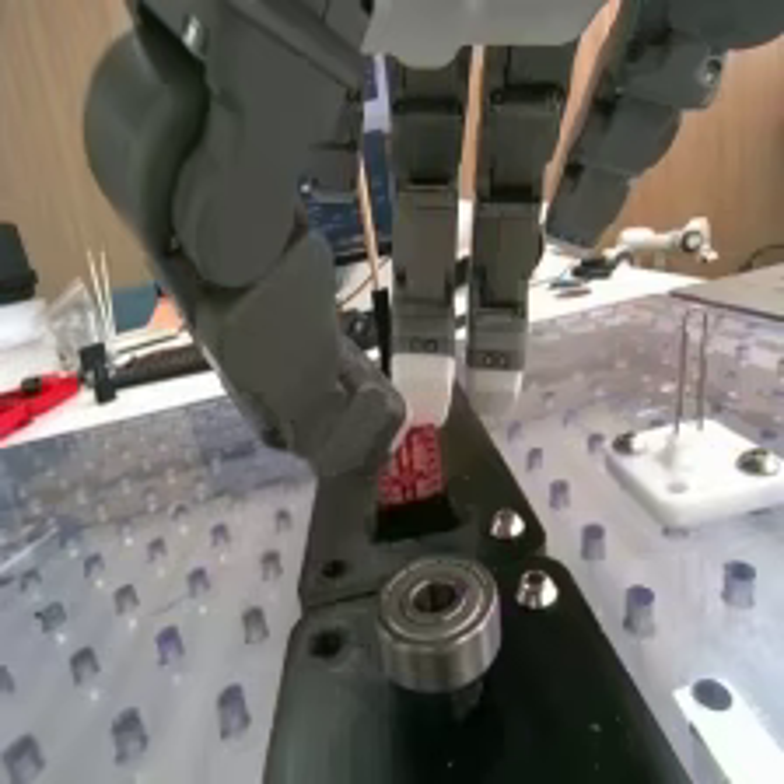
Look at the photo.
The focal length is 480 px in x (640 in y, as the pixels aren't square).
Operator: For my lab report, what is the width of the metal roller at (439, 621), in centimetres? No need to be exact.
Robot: 2 cm
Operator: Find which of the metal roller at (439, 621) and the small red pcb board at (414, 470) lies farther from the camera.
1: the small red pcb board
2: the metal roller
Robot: 1
